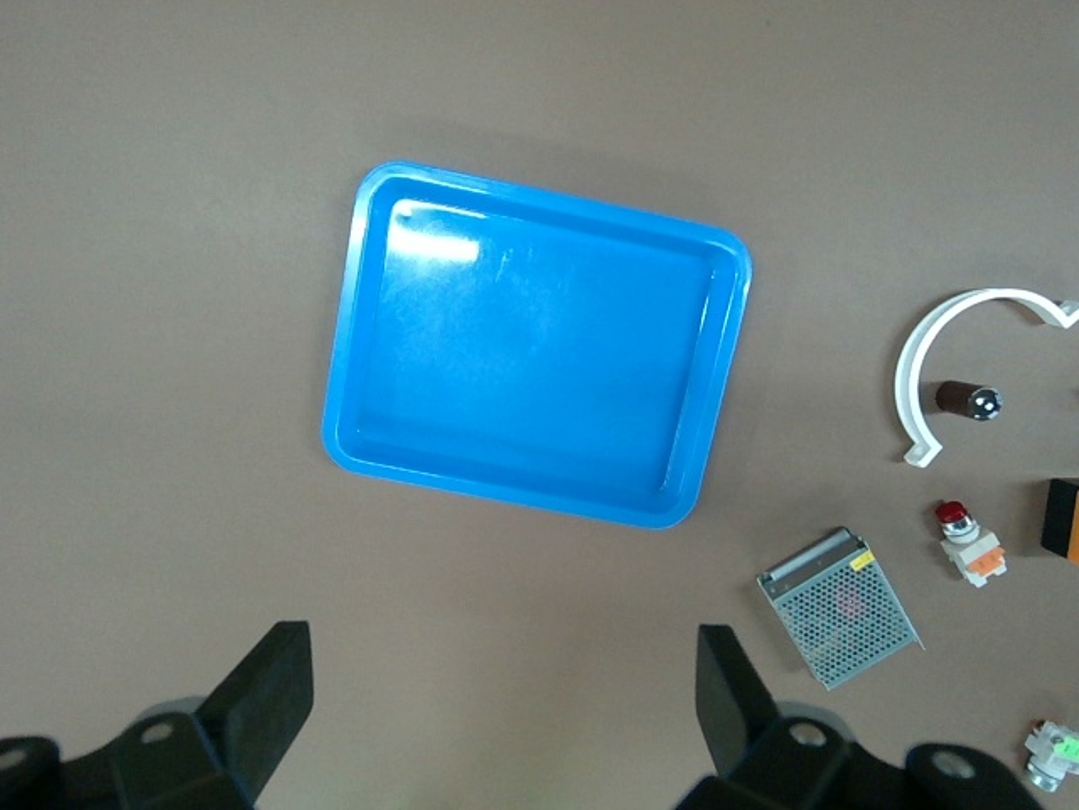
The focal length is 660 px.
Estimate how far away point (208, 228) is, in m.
0.552
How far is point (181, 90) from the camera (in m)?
0.533
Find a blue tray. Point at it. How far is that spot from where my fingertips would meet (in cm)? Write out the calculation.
Where the fingertips would meet: pixel (503, 659), depth ≈ 16.4 cm
Blue tray: pixel (531, 338), depth ≈ 57.7 cm
Ahead = object depth − fingertip depth = 57.7 − 16.4 = 41.3 cm
Right of the fingertips ≈ -0.1 cm
Down from the fingertips ≈ -12.7 cm
Distance = √(ahead² + right² + down²) = √(41.3² + (-0.1)² + (-12.7)²) = 43.2 cm
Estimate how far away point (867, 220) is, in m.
0.570
